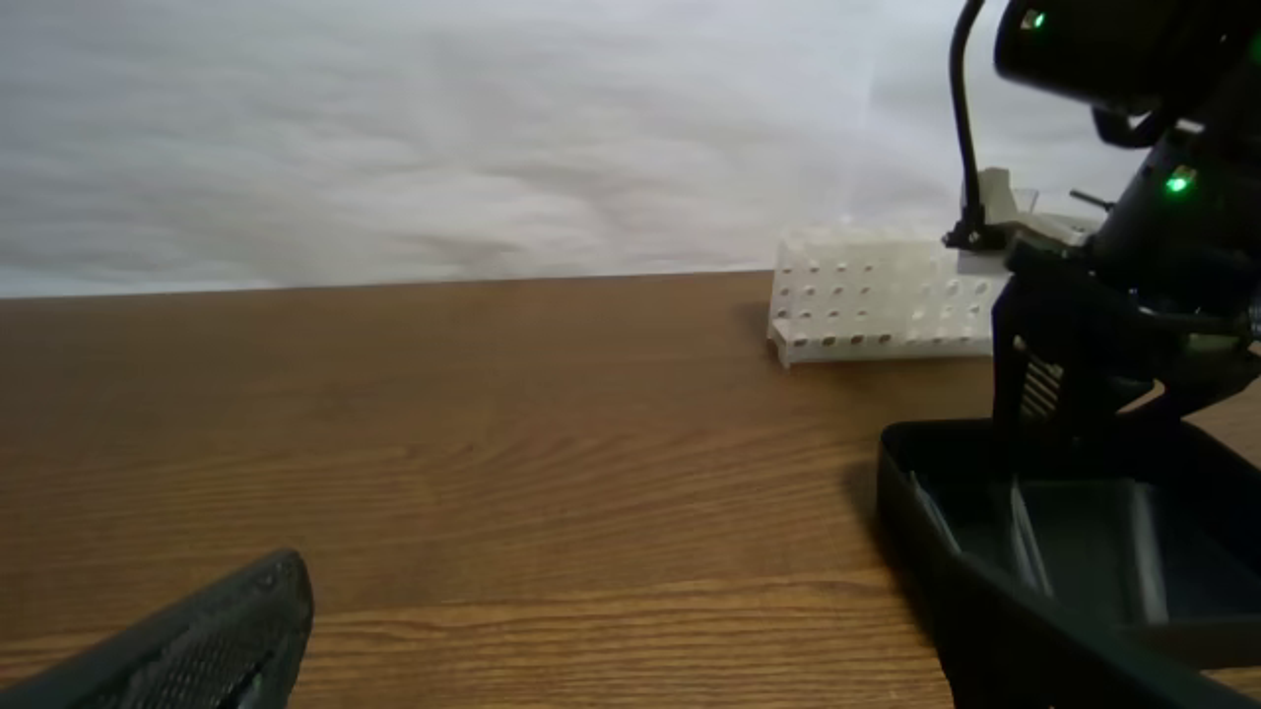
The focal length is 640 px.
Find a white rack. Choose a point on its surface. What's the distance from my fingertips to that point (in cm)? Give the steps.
Where the fingertips would meet: at (618, 592), depth: about 9.6 cm
White rack: at (865, 298), depth: about 47.1 cm
Ahead = object depth - fingertip depth = 47.1 - 9.6 = 37.5 cm
Right of the fingertips: about 18.4 cm
Down from the fingertips: about -7.8 cm
Distance = sqrt(ahead^2 + right^2 + down^2) = sqrt(37.5^2 + 18.4^2 + (-7.8)^2) = 42.5 cm
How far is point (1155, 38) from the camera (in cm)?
22.7
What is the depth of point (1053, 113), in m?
0.60
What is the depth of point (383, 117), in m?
0.54
